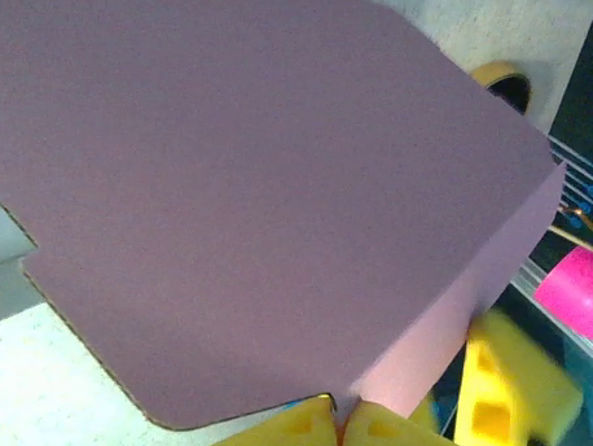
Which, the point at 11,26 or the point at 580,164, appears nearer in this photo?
the point at 11,26

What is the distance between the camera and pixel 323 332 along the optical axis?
9.6cm

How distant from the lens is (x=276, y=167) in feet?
0.43

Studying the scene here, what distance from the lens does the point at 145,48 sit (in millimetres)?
159

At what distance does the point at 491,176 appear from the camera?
6.16 inches

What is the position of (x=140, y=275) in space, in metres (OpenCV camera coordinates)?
(-0.029, 0.010, 0.096)

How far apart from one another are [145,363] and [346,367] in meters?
0.04

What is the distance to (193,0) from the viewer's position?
0.649 feet

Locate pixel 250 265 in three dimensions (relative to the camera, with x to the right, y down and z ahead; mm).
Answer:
(-9, 9, 105)

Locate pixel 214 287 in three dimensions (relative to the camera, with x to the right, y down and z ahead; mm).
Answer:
(-16, 12, 99)

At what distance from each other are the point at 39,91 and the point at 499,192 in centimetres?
12.9

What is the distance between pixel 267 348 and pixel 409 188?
2.75 inches

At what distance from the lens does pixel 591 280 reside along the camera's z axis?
475mm

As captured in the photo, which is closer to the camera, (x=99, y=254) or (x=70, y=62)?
(x=99, y=254)

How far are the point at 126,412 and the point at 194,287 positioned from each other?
418 millimetres

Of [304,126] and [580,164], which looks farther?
[580,164]

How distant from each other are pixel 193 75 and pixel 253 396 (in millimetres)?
104

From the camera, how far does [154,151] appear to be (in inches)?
4.85

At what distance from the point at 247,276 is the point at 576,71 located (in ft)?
1.91

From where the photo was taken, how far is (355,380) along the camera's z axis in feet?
0.29

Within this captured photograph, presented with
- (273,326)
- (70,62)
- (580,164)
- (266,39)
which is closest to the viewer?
(273,326)

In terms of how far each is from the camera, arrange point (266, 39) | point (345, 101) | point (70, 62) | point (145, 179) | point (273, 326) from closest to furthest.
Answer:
point (273, 326) → point (145, 179) → point (70, 62) → point (345, 101) → point (266, 39)

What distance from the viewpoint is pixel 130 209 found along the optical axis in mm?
107
